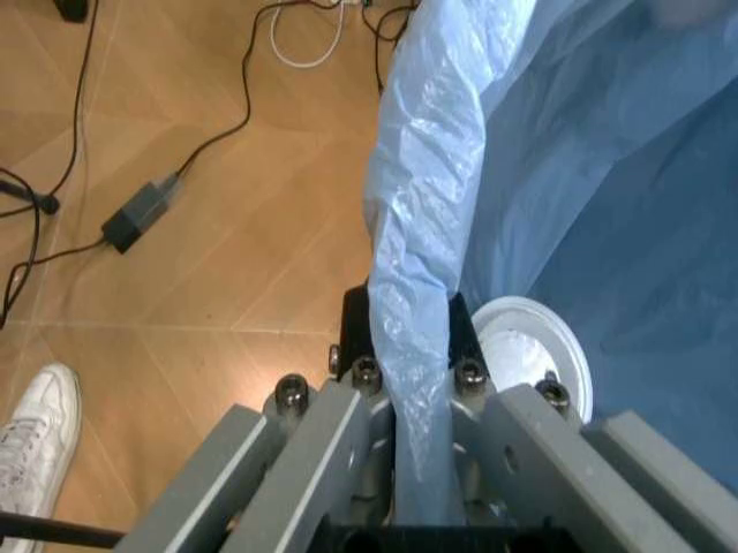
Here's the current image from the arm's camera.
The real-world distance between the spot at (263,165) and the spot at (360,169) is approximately 234 millimeters.
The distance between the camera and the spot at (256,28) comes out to 1018 millimeters.
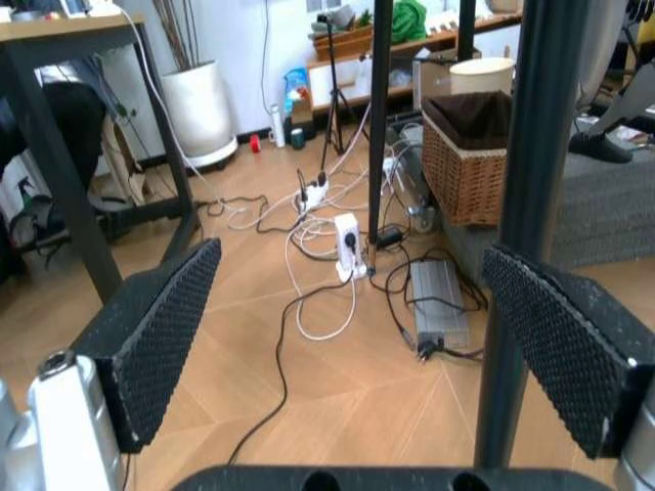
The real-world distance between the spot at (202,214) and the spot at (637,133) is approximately 2022 millimeters.
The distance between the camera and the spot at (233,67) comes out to 2357 millimeters.
